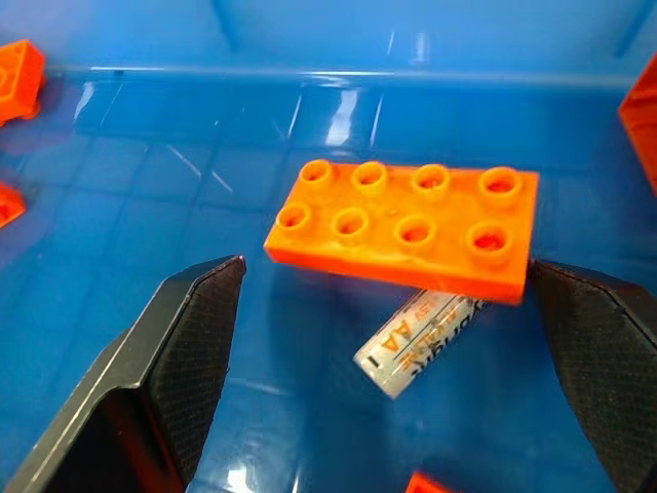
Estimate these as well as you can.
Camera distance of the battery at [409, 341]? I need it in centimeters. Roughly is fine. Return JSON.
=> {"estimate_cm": 9}
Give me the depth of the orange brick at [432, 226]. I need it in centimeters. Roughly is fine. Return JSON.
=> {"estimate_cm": 9}
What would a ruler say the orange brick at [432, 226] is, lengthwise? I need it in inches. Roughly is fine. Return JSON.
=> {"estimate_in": 2}
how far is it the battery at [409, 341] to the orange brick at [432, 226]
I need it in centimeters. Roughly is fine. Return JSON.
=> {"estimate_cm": 3}
